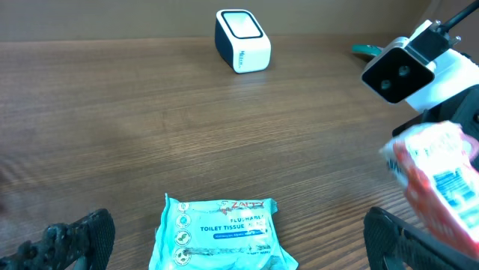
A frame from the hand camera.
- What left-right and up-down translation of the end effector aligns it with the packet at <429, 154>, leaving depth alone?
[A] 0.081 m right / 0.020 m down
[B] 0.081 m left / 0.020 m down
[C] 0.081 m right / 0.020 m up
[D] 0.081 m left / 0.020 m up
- [C] 0.081 m right / 0.020 m up
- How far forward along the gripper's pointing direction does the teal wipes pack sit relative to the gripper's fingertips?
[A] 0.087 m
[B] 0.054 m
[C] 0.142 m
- [A] 0.087 m
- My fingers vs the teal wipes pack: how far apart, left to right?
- 0.020 m left
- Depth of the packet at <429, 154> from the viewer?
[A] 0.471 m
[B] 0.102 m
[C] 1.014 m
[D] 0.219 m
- [B] 0.102 m
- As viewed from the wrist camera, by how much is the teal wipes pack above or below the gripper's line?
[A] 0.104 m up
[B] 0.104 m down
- [B] 0.104 m down
